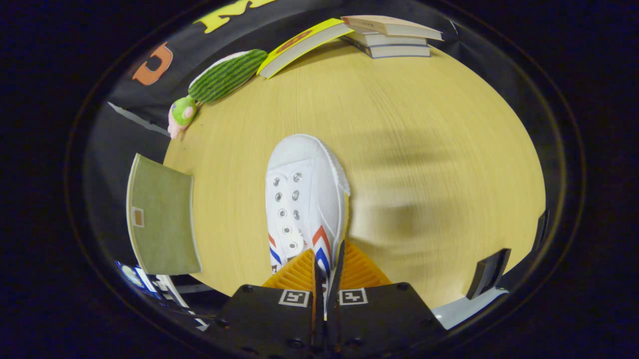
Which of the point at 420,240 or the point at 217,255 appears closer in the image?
the point at 420,240

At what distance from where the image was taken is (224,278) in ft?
0.652

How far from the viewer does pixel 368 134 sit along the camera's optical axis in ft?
0.646

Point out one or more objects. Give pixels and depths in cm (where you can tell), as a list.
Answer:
- white shoe (304, 199)
- stacked books (392, 38)
- tabletop (425, 125): 17.6 cm

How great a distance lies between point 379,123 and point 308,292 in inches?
8.77

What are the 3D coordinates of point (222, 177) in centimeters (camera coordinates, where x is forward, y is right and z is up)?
(26.0, -19.0, 0.8)

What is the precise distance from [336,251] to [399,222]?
0.079m

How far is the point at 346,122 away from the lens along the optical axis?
21.3cm

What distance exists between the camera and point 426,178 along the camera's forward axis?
0.158 meters

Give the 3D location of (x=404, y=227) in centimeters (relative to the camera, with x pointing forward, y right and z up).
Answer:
(15.0, 8.6, -5.7)

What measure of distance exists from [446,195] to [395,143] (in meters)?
0.096

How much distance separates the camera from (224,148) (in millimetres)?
287

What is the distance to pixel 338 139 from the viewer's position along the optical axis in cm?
20.7

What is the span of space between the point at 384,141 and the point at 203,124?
54.0cm

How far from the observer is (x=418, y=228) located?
0.145m

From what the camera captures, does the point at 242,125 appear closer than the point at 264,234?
No

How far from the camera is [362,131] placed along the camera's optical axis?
0.201 metres

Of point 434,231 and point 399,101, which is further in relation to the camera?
point 399,101
